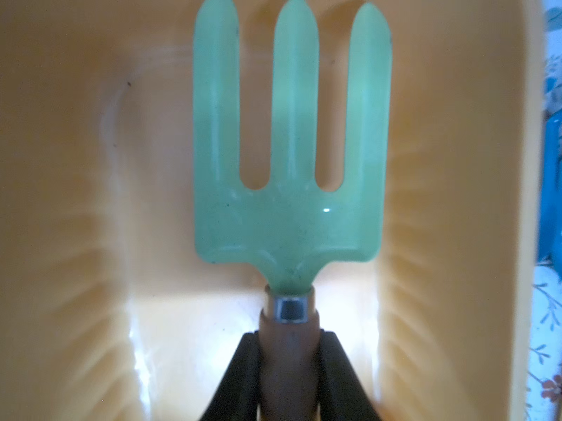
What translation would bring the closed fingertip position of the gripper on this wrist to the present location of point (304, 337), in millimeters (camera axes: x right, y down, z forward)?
(5, -13, -21)

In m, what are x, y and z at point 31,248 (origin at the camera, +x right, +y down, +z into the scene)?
(-0.087, 0.012, 0.085)

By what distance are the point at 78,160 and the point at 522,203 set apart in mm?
157

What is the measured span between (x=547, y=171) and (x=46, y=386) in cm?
25.1

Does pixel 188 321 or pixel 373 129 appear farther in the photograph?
pixel 188 321

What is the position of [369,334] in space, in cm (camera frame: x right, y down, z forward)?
(5.0, 6.5, 13.2)

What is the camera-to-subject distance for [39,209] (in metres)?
0.087

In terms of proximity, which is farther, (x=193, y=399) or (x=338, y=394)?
(x=193, y=399)

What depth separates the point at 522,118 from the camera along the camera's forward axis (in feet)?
0.203

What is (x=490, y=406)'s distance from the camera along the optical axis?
0.079 m

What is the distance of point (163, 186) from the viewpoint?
0.376ft

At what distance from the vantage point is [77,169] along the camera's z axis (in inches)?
3.96

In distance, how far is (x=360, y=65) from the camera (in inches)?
3.19

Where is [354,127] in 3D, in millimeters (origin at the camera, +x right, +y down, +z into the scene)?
(26, -27, 82)

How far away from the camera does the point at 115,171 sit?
4.48 inches

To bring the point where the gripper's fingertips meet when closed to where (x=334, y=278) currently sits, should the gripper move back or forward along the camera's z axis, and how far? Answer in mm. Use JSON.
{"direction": "forward", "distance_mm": 32}

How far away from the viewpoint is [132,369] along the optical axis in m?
0.122

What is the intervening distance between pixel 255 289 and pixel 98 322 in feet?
0.233

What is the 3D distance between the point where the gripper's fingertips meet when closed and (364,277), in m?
0.057

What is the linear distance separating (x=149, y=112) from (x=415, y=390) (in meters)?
0.178

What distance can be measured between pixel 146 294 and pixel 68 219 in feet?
0.152

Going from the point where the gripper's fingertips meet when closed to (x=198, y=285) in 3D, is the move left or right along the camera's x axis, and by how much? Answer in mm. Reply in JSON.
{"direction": "left", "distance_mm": 44}

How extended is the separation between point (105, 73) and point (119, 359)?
12.4cm

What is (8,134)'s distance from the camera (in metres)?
0.078

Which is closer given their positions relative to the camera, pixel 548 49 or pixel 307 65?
pixel 307 65
